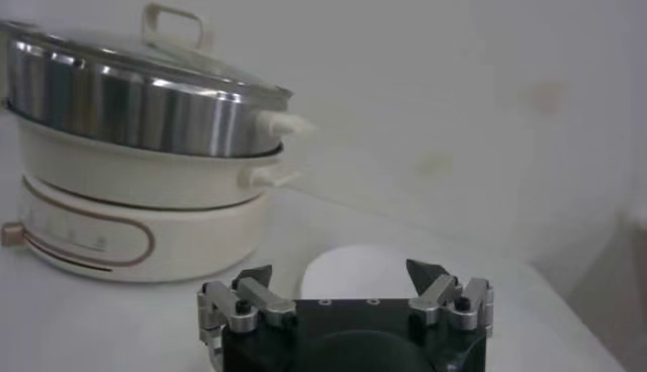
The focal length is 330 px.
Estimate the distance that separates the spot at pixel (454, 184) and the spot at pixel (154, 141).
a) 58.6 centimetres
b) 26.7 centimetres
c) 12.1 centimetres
a
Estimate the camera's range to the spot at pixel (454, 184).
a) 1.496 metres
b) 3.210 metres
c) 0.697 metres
c
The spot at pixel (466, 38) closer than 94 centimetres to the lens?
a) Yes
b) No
a
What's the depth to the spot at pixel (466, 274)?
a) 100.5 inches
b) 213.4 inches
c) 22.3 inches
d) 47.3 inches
c
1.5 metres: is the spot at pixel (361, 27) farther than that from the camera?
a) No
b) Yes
a
